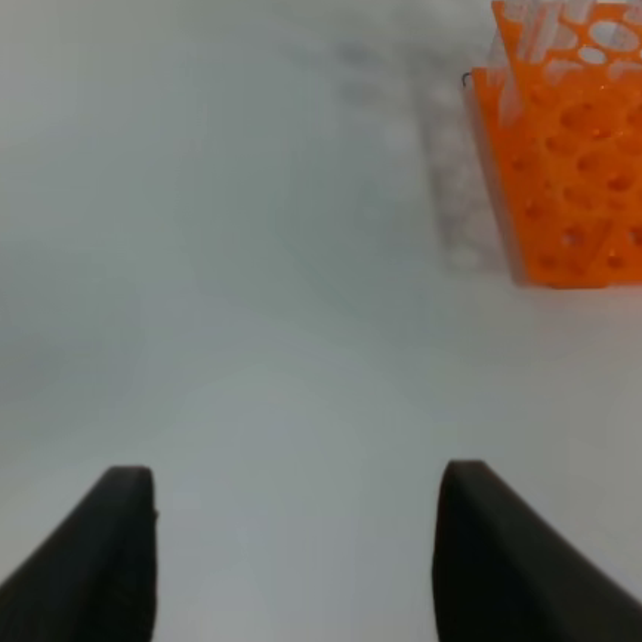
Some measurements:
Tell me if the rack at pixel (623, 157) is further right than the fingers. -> yes
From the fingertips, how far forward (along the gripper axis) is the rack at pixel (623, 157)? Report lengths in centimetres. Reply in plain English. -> 29 centimeters ahead.
